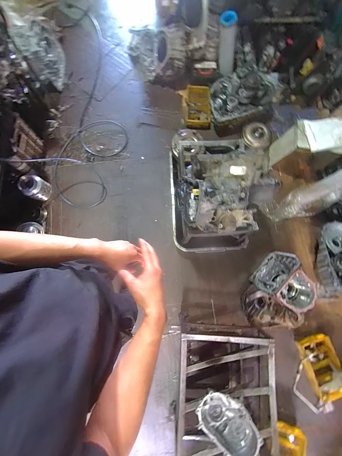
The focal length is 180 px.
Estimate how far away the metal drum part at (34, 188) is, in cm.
136.8
